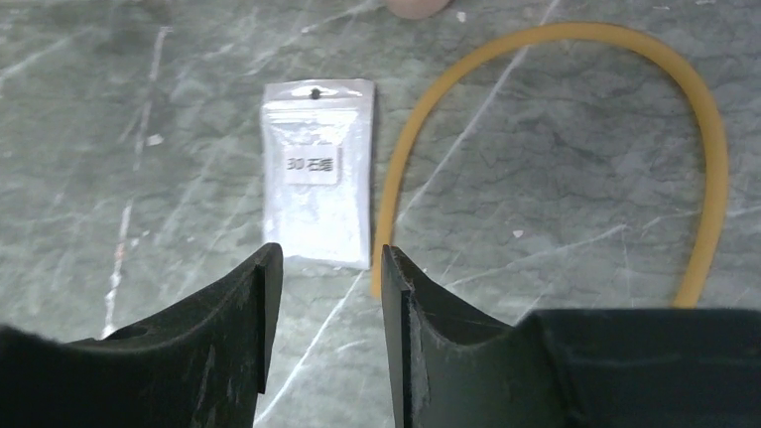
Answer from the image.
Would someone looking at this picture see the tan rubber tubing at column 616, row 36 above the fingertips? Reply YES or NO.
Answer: YES.
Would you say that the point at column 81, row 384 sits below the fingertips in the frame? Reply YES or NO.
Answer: YES.
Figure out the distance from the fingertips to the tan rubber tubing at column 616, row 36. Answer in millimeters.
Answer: 164
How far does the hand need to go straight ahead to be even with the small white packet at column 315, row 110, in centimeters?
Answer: 9.7
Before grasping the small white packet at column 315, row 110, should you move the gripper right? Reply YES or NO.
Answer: NO.
